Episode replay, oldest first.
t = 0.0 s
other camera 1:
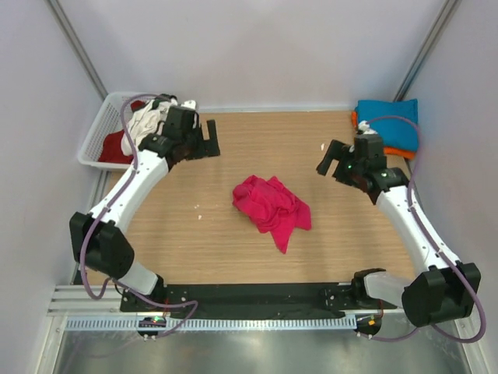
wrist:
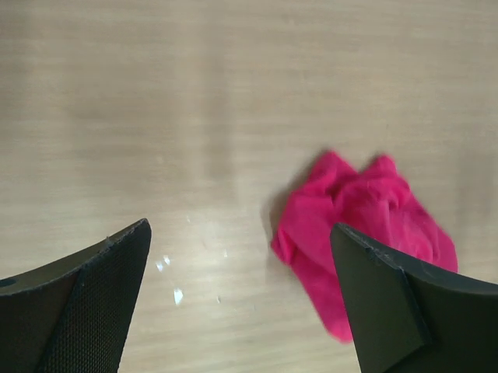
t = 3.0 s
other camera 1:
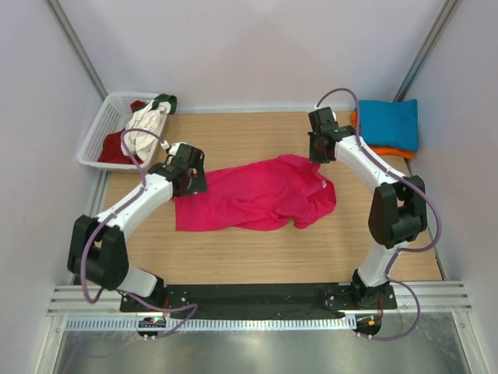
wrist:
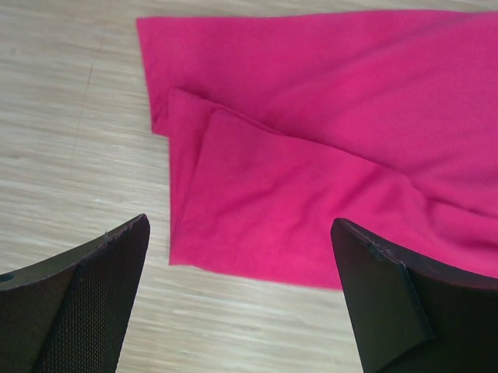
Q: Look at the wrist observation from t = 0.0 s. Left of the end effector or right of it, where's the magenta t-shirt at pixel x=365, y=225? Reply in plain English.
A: Pretty sure it's right.
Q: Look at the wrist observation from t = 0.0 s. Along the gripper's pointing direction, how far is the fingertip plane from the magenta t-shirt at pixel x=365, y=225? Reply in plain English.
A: Estimated 8.5cm.
